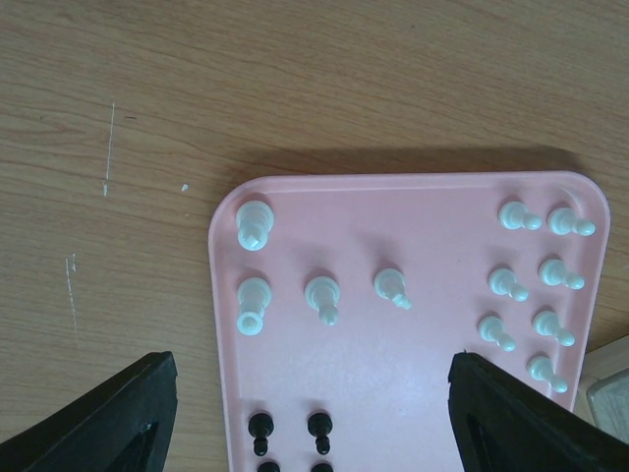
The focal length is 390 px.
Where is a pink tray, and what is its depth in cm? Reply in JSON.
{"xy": [371, 369], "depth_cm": 23.8}
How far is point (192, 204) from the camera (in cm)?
20.3
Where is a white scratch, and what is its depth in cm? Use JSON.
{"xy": [105, 179], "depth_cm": 19.6}
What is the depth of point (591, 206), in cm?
21.4
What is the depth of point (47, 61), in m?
0.179
